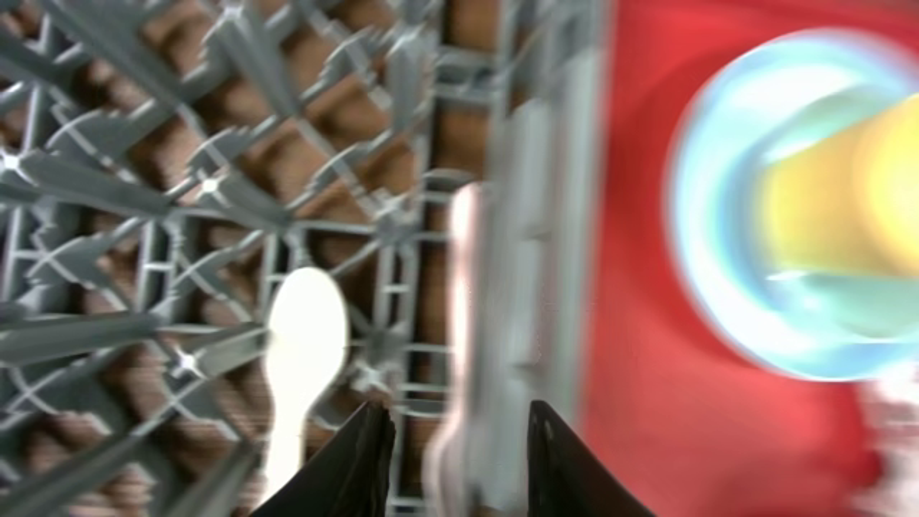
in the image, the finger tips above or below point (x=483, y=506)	above
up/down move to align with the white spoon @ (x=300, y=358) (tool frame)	down 4.6 cm
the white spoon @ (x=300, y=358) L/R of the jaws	left
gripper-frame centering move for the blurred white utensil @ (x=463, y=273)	right 0.2 cm and down 2.7 cm
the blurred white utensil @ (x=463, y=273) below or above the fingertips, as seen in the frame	above
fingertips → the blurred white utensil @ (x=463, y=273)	12.0 cm
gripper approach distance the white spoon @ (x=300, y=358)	8.0 cm
